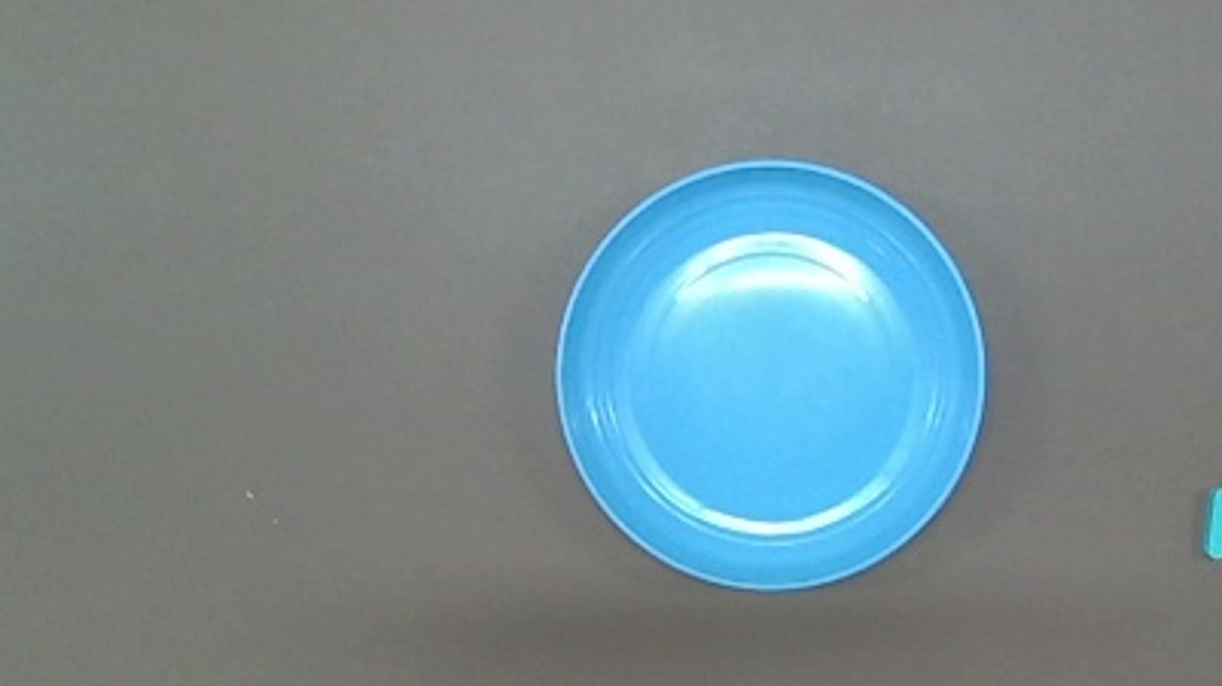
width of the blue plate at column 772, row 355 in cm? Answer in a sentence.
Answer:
I'd put it at 19.6 centimetres.
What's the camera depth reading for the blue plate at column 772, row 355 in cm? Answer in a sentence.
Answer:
Its depth is about 56.0 centimetres.
